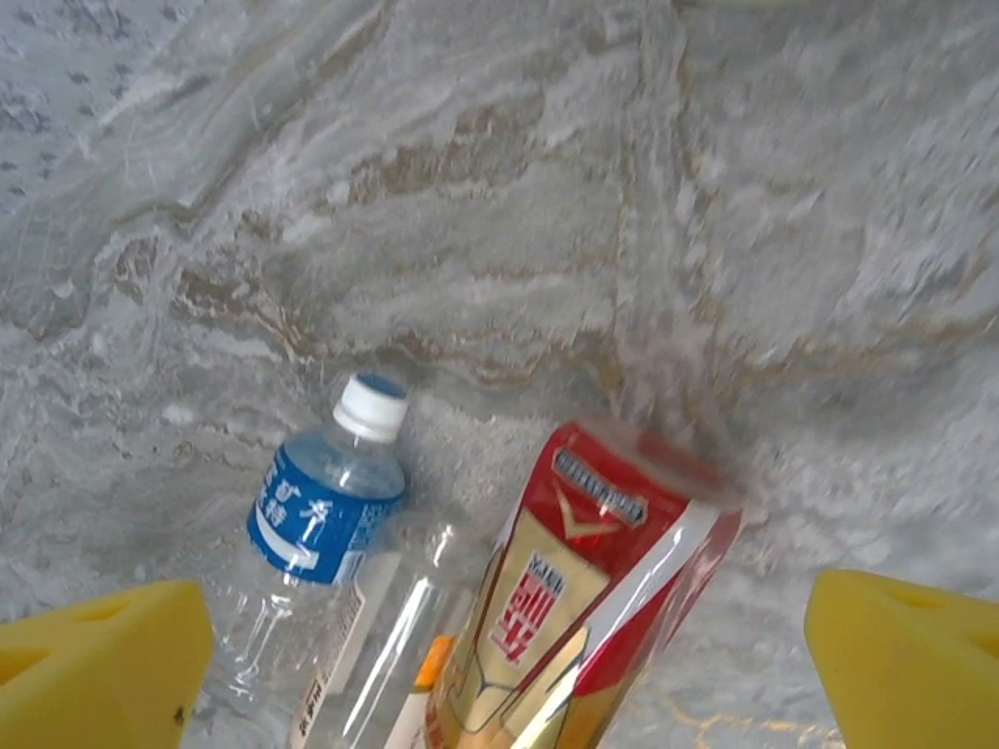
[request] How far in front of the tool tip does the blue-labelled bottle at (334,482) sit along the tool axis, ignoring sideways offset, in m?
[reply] 0.149 m.
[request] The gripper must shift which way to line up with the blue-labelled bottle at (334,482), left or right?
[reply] Left.
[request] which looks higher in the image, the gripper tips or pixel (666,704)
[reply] The gripper tips.
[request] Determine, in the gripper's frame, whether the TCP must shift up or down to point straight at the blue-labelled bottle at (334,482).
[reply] Down.
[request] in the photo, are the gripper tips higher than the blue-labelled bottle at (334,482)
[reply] No.
